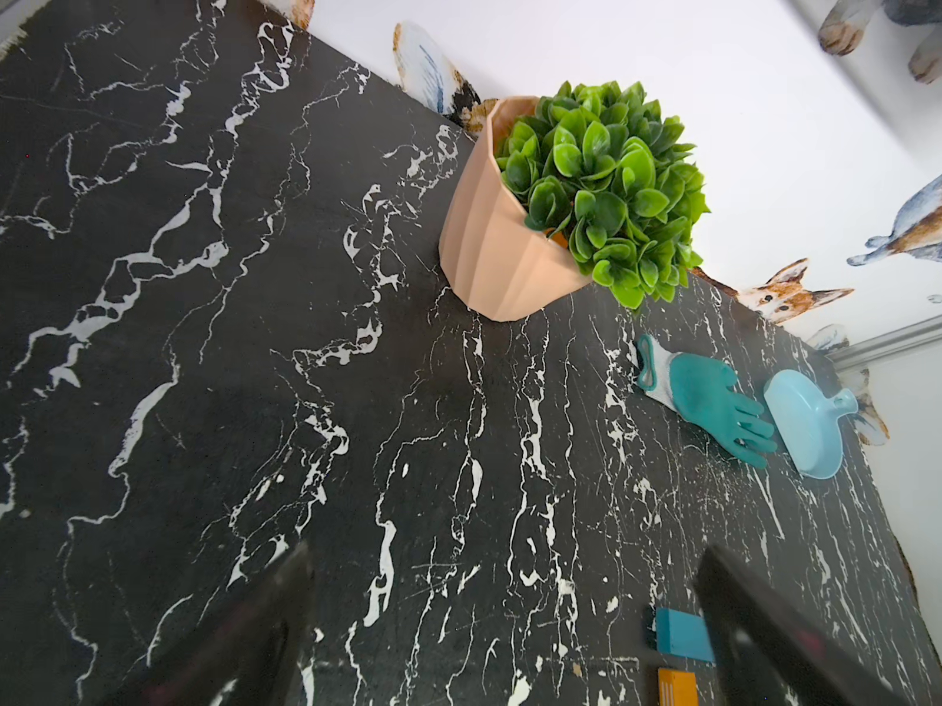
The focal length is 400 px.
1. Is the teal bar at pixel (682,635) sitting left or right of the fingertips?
right
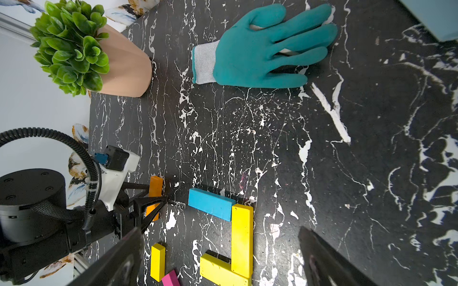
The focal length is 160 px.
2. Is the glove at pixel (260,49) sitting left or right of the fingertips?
right
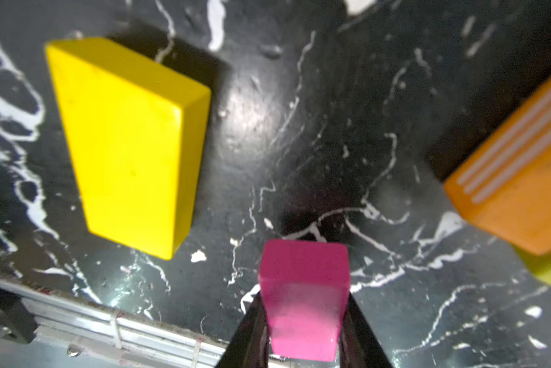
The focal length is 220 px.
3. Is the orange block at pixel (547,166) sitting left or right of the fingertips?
right
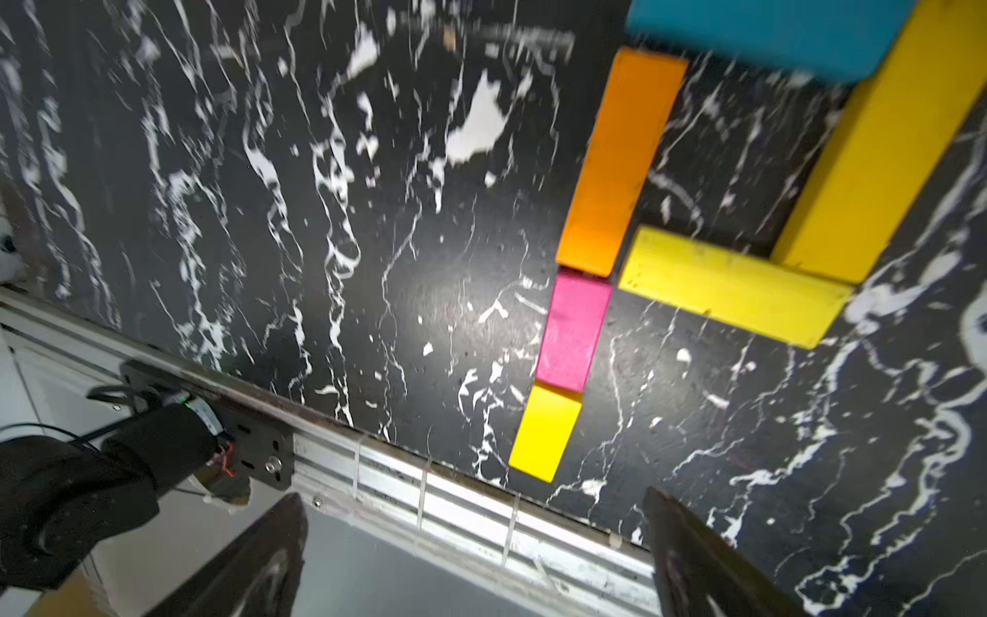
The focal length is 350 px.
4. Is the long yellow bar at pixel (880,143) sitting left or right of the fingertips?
right
